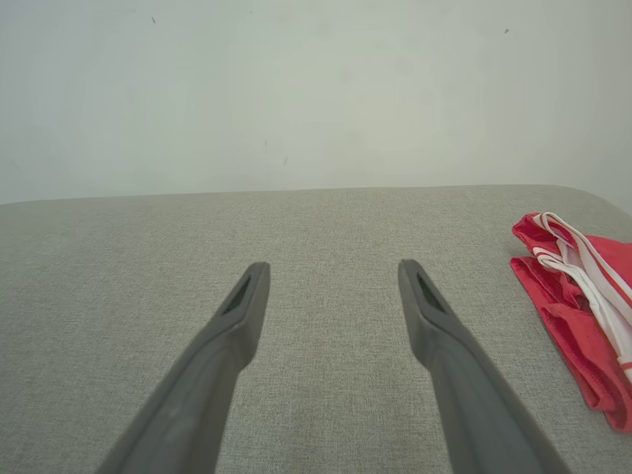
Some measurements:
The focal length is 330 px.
Input: What depth does the camera see the point at x=109, y=293 at?
Output: 0.291 m
Input: Estimate the distance from the camera to the point at x=113, y=230.
Output: 0.397 m
Input: The point at x=141, y=215 nearer to the lens than the point at x=12, y=42?
Output: yes
Input: How far is it from the point at x=12, y=42 over to the point at x=12, y=370?
Output: 0.656 m
Input: Which is the far one, the point at x=569, y=142 or the point at x=12, y=370?
Output: the point at x=569, y=142
